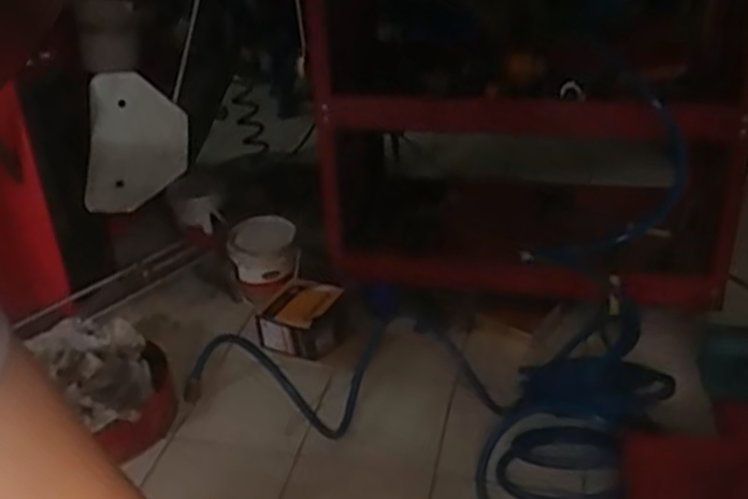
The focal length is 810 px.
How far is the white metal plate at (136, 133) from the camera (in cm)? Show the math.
Endpoints: (130, 72), (130, 212)
Physical size ≈ 22.4 cm
Size in the image = 212 − 72 = 140 px
Depth = focal length × physical size / size in the image = 810 × 22.4 / 140 = 129.6 cm
